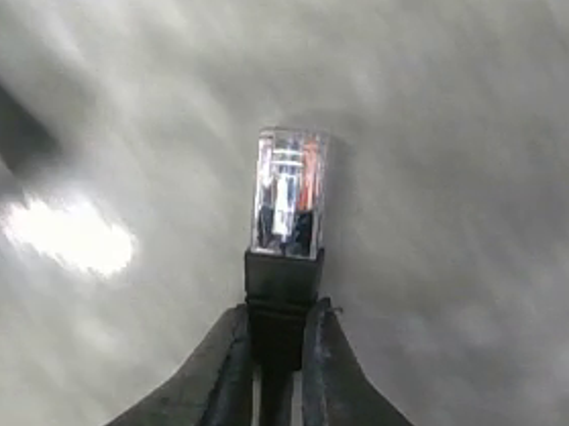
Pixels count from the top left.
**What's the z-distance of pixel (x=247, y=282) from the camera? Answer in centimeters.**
About 14.3 cm.

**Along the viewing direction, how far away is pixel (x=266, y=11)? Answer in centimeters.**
Its depth is about 14.0 cm.

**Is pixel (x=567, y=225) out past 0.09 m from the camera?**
yes

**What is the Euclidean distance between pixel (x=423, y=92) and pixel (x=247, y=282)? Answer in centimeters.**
Looks like 4.6 cm.

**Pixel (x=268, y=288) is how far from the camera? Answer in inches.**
5.6 in.

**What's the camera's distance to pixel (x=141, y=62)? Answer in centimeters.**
Maybe 14.2 cm.

